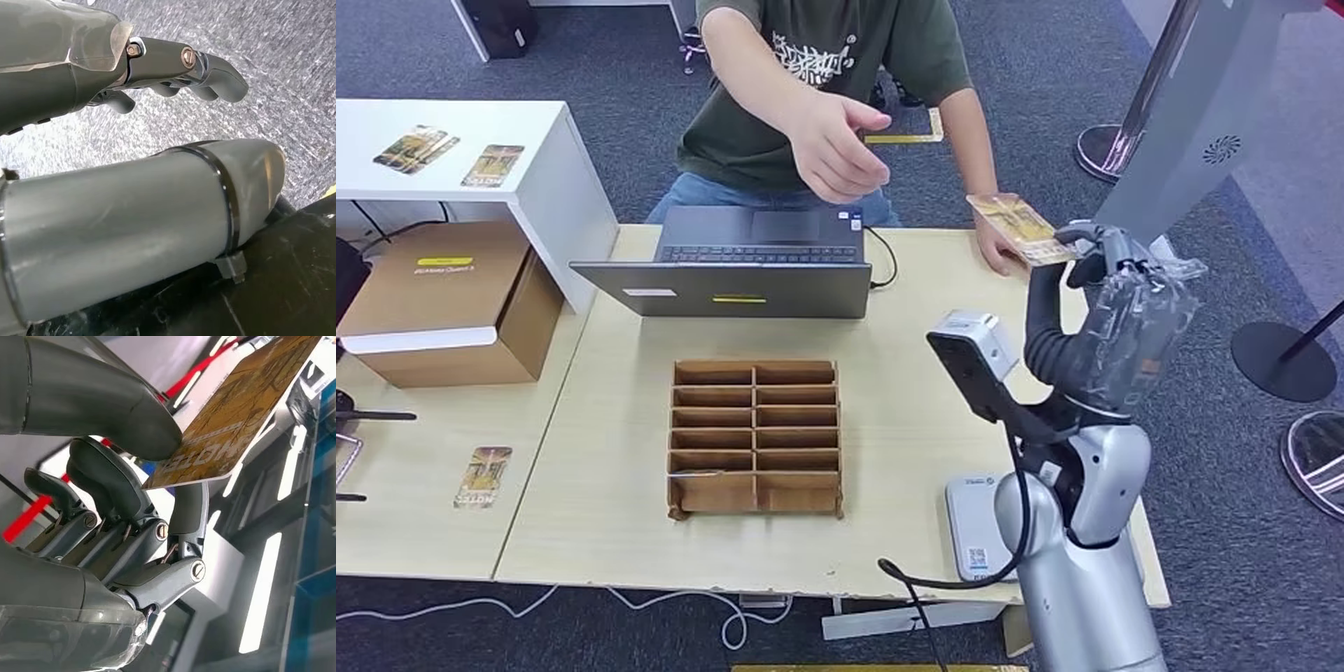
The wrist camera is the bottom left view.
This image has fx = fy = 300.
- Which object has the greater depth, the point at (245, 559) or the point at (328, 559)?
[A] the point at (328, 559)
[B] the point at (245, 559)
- [B] the point at (245, 559)
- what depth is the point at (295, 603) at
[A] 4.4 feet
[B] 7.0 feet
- [B] 7.0 feet
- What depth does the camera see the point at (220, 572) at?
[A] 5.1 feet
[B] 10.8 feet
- [B] 10.8 feet
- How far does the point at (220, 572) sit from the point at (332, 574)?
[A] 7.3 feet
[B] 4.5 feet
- [B] 4.5 feet
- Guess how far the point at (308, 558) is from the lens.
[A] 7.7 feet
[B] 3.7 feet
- [A] 7.7 feet
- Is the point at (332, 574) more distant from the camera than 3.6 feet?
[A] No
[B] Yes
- [B] Yes
